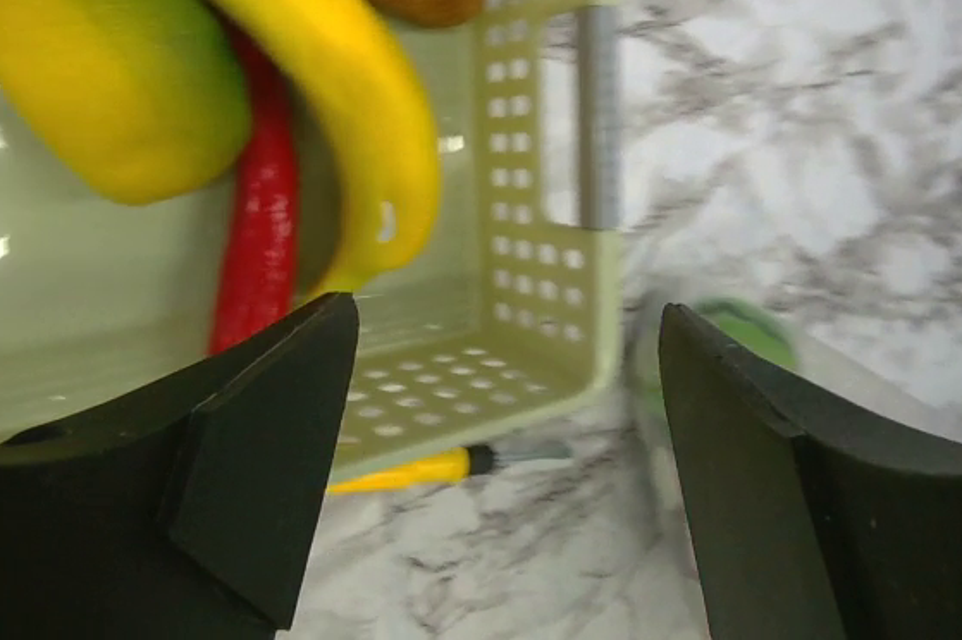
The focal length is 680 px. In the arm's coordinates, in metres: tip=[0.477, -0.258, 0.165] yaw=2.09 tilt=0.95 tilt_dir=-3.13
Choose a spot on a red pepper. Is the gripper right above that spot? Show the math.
Red pepper: pixel (260, 257)
Where the gripper would land: (343, 267)
Error right in the image ≈ -0.026 m
Error up in the image ≈ 0.005 m
Image right, in the arm's axes = (cos(yaw), sin(yaw)) = (cos(2.09), sin(2.09)) = (-0.496, 0.868)
Image up, in the arm's axes = (-sin(yaw), cos(yaw)) = (-0.868, -0.496)
Move = error right * image right + error up * image up = -0.026 * (-0.496, 0.868) + 0.005 * (-0.868, -0.496) = (0.009, -0.025) m
Goal = tip + move = (0.477, -0.258) + (0.009, -0.025) = (0.486, -0.283) m
Length of the move = sqrt(0.009^2 + (-0.025)^2) = 0.027 m
Lined up (within 0.02 m)? 0.027 >= 0.02, so no
